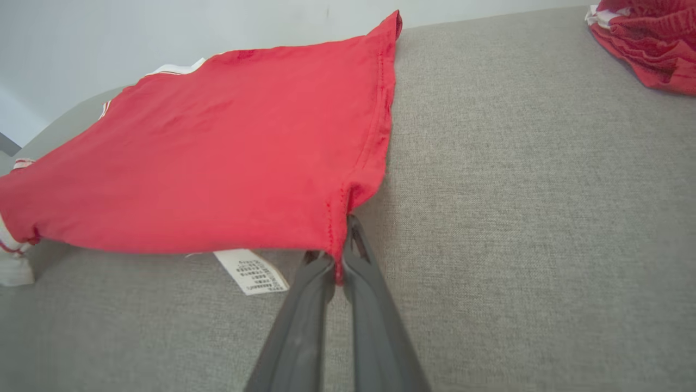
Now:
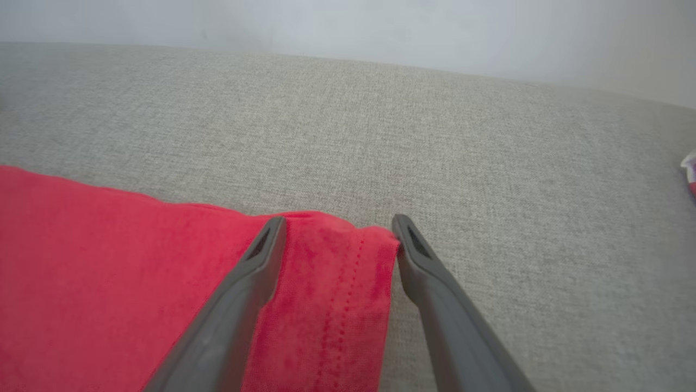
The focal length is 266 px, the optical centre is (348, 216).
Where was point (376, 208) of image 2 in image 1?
[408, 62]
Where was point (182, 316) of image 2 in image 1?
[333, 101]
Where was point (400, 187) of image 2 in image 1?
[418, 55]
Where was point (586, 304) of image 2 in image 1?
[511, 67]
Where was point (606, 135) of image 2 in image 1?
[538, 20]
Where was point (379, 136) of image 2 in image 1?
[406, 45]
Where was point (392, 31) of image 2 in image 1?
[408, 19]
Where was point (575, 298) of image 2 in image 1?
[505, 67]
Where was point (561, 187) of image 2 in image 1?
[504, 40]
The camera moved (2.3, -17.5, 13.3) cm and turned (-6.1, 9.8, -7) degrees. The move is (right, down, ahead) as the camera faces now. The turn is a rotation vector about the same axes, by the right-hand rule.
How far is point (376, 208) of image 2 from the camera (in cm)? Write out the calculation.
Same point in image 1: (408, 62)
Lens distortion: small
Without the rotation = (408, 62) rotated by (6.1, -9.8, 7) degrees = (385, 33)
Shift in y = 33 - 208 = -175 px
Pixels from centre = 33 - 216 = -183 px
Depth = (focal length * move down - pixels from centre * move ahead) / shift = (266 * (-17.5) - (-183) * 13.3) / (-175) = (-4655 - (-2433.9)) / (-175) = -2221.1 / (-175) = 12.7 cm
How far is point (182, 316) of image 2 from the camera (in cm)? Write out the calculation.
Same point in image 1: (333, 101)
Lens distortion: small
Without the rotation = (333, 101) rotated by (6.1, -9.8, 7) degrees = (302, 59)
Shift in y = 59 - 316 = -257 px
Pixels from centre = 59 - 216 = -157 px
Depth = (focal length * move down - pixels from centre * move ahead) / shift = (266 * (-17.5) - (-157) * 13.3) / (-257) = (-4655 - (-2088.1)) / (-257) = -2566.9 / (-257) = 10.0 cm
